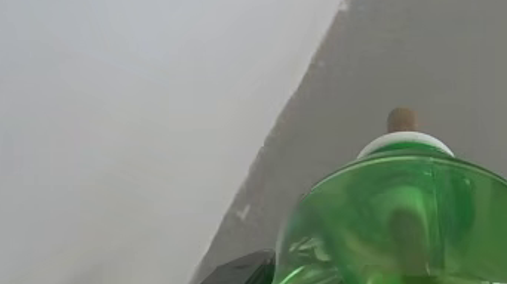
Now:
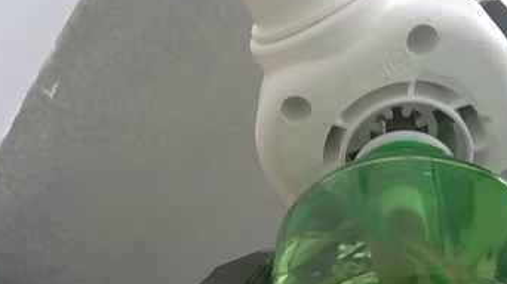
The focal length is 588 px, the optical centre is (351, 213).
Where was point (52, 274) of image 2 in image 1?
out of view
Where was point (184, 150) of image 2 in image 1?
hidden
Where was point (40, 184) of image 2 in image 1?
out of view
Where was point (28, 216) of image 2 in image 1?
out of view
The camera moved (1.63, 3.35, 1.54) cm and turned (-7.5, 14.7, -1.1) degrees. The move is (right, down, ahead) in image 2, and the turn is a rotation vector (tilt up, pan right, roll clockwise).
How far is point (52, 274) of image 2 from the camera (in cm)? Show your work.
Match in image 1: out of view, so can't triangulate
Depth ≈ 60.4 cm
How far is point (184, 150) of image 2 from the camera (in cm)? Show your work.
Match in image 1: hidden, so can't triangulate
Depth ≈ 61.0 cm
